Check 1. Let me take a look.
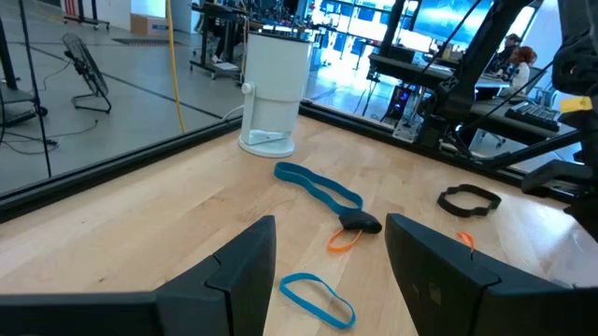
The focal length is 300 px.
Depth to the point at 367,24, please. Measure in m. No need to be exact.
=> 3.6
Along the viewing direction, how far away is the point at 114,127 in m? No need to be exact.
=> 2.3
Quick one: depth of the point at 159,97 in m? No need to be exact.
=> 3.1
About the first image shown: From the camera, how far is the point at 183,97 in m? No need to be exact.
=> 3.1
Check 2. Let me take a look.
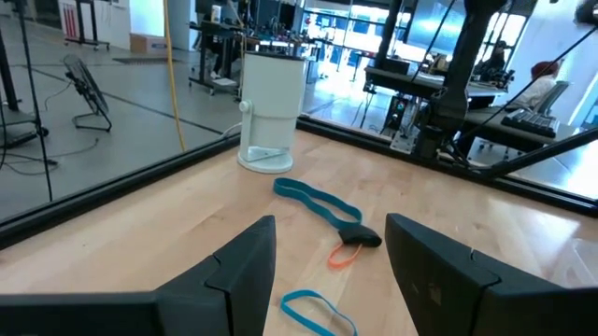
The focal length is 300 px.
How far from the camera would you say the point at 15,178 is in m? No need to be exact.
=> 1.7
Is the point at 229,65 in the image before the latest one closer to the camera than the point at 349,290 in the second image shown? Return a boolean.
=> false
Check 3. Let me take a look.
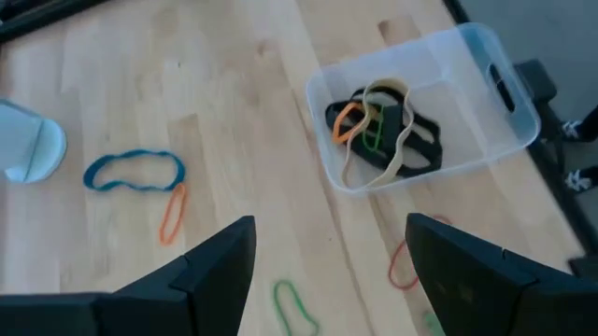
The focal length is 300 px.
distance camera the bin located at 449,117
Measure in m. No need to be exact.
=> 0.4
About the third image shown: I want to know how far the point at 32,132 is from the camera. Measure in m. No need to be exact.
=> 0.4
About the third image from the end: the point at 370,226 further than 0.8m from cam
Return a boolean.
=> false
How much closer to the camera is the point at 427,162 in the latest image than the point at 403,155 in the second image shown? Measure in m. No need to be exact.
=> 0.4
